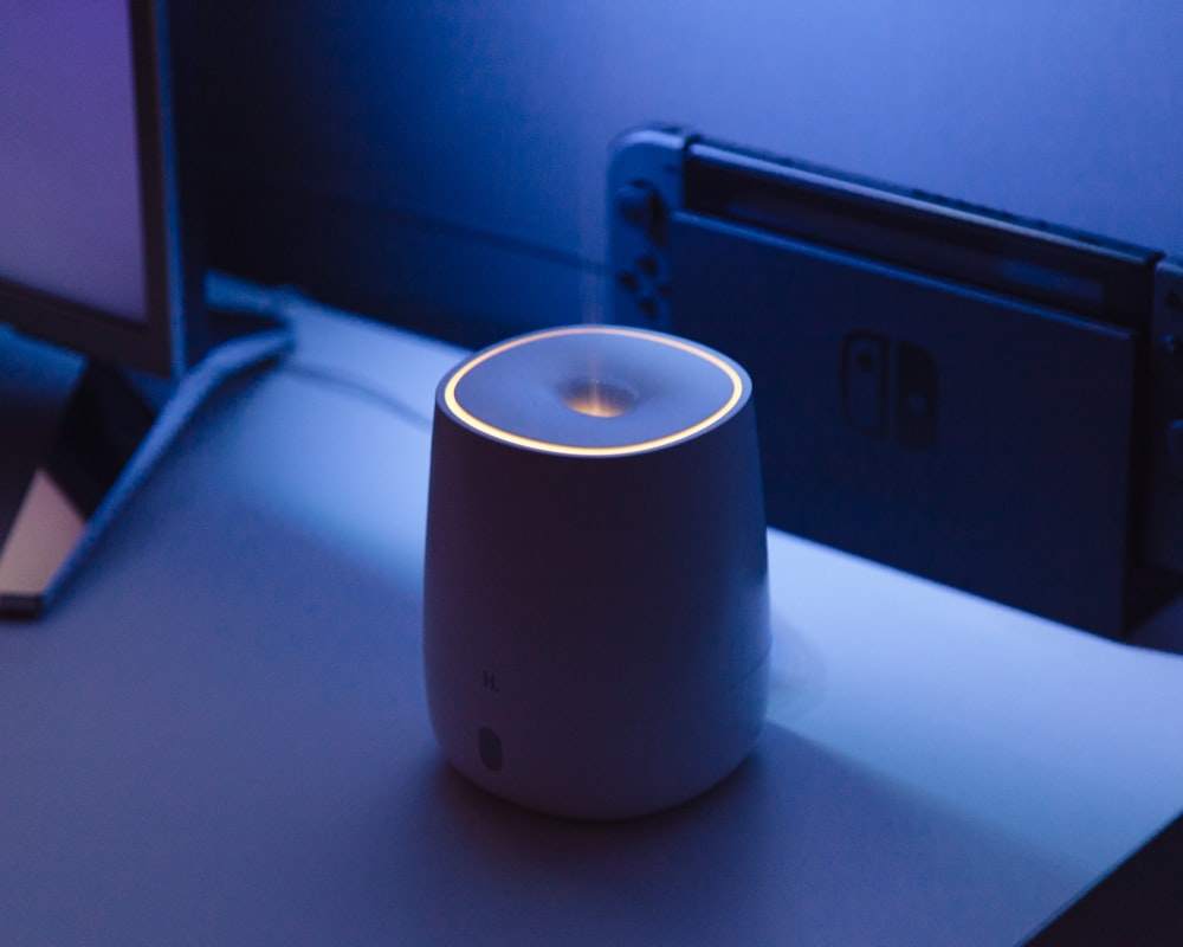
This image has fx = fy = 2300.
Give your best guess for how wide the white aroma diffuser at pixel (594, 571) is. No need to be exact.
87 mm
How far is the diffuser lid at pixel (595, 390) from me, looking through this camera? No need to be exact.
621 mm
What's the depth to the glowing amber light ring at pixel (579, 449)? No need to be exact.
578 mm
